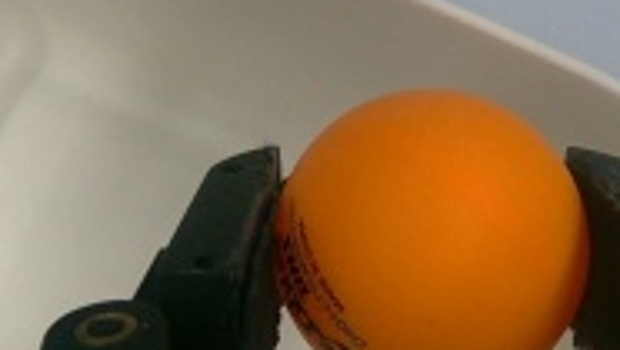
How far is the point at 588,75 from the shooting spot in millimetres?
114

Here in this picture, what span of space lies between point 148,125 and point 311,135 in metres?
0.07

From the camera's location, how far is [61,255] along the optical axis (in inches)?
10.95

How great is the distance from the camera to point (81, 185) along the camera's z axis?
0.28 m

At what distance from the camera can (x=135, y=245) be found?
0.28 m

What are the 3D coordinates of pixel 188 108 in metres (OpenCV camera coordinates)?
(-0.045, -0.025, 0.276)

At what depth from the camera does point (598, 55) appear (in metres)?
0.27

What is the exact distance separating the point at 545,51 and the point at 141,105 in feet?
0.64

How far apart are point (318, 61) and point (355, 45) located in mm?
30

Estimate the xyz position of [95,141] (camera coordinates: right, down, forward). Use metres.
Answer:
(-0.082, -0.013, 0.283)

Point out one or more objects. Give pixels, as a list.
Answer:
- orange ball [428,245]

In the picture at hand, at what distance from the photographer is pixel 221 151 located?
27.3 cm

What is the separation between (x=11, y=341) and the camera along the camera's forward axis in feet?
0.91

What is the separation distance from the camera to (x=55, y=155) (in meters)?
0.28
